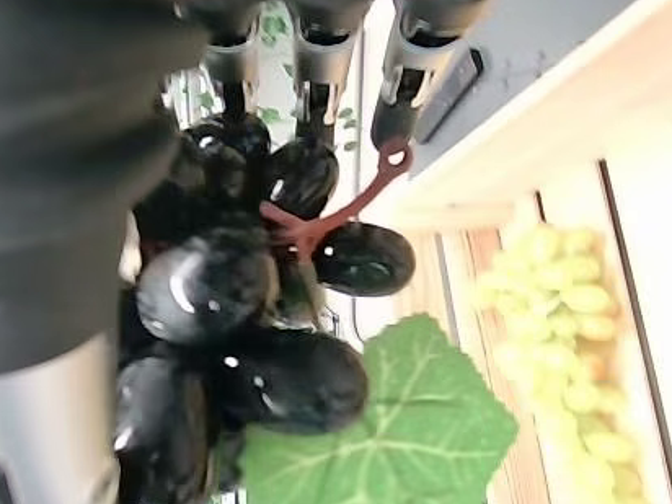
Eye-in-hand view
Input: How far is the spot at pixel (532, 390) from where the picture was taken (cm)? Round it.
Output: Approx. 39 cm
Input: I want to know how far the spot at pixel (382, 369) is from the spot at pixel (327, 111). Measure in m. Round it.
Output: Approx. 0.09 m
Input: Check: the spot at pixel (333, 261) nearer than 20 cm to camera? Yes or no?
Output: Yes
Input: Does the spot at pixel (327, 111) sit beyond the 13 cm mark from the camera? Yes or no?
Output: Yes
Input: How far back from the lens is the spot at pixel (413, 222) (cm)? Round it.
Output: Approx. 47 cm
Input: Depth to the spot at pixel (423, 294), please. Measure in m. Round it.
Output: Approx. 0.48 m
